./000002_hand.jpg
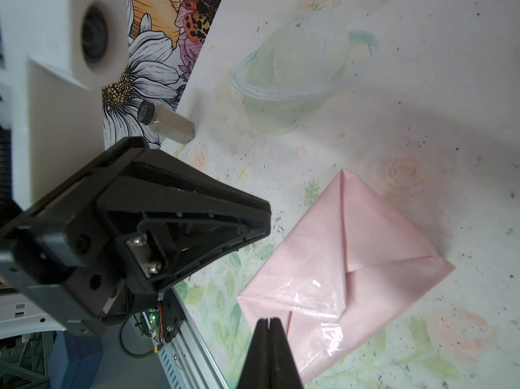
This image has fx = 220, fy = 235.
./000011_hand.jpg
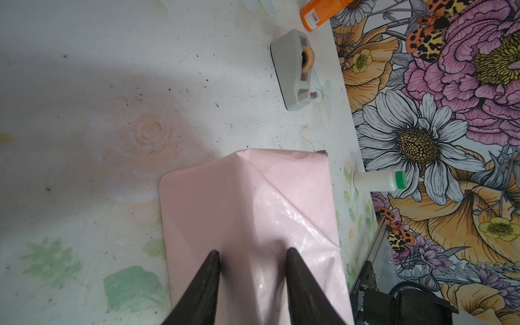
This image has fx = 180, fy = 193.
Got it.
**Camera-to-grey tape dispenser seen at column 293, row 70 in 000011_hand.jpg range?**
Approximately 31.1 centimeters.

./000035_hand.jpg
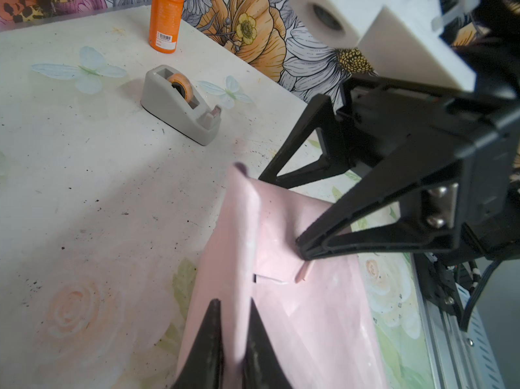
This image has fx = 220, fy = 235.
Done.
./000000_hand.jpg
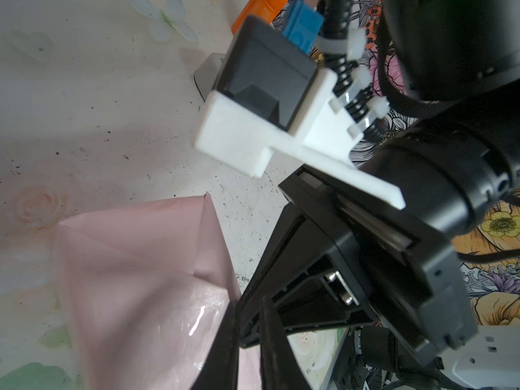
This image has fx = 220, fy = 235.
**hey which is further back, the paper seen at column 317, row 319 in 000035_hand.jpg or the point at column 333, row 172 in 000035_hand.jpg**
The point at column 333, row 172 in 000035_hand.jpg.

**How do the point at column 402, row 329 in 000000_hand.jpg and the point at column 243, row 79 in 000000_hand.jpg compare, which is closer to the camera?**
The point at column 243, row 79 in 000000_hand.jpg.

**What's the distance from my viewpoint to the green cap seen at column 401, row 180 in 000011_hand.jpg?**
Approximately 43.0 centimeters.

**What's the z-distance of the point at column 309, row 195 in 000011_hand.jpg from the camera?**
Approximately 10.7 centimeters.

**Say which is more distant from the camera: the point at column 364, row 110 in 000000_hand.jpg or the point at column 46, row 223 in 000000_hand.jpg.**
The point at column 46, row 223 in 000000_hand.jpg.

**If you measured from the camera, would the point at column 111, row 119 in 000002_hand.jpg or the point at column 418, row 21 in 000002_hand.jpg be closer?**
The point at column 418, row 21 in 000002_hand.jpg.

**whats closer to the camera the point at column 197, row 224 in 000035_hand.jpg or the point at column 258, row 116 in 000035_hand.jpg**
The point at column 197, row 224 in 000035_hand.jpg.

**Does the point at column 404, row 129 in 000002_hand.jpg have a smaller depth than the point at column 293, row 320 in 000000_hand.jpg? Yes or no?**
No.

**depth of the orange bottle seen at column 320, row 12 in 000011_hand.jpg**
Approximately 40.0 centimeters.

